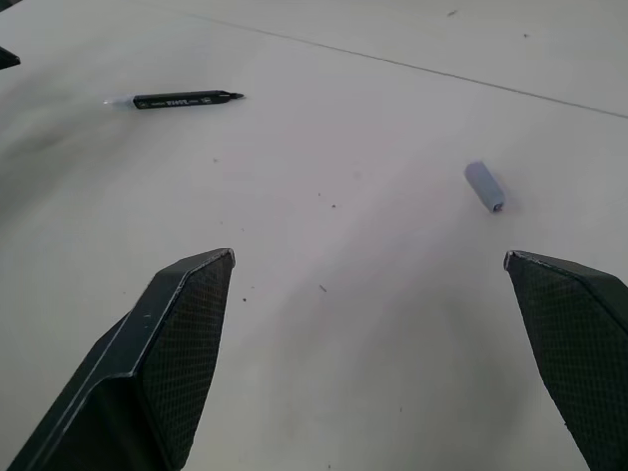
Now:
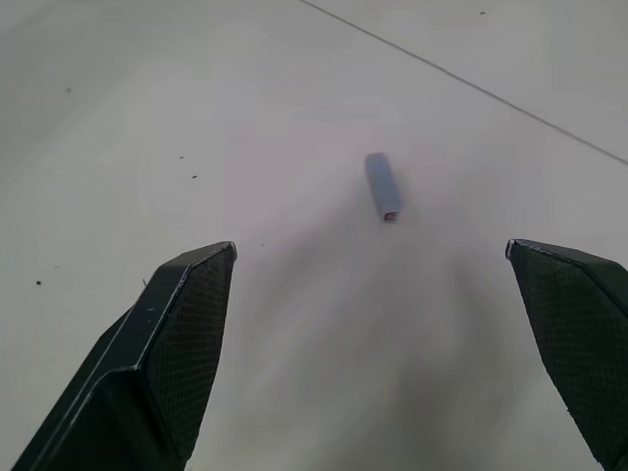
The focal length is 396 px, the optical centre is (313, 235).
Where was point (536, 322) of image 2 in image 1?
on the gripper
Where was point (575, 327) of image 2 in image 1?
on the gripper
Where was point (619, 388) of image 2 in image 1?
on the gripper
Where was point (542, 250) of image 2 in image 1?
on the gripper
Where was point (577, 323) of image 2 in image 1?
on the gripper
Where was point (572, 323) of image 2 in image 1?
on the gripper
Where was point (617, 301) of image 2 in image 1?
on the gripper
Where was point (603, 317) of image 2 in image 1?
on the gripper
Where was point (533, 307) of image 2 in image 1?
on the gripper
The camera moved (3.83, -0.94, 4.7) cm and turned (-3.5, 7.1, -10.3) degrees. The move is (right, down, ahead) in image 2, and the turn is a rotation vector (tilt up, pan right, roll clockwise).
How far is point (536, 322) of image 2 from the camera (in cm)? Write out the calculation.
Match in image 1: it moves with the camera, so can't triangulate
Estimated depth ≈ 9.1 cm
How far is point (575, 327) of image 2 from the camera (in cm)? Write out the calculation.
Match in image 1: it moves with the camera, so can't triangulate
Estimated depth ≈ 7.5 cm
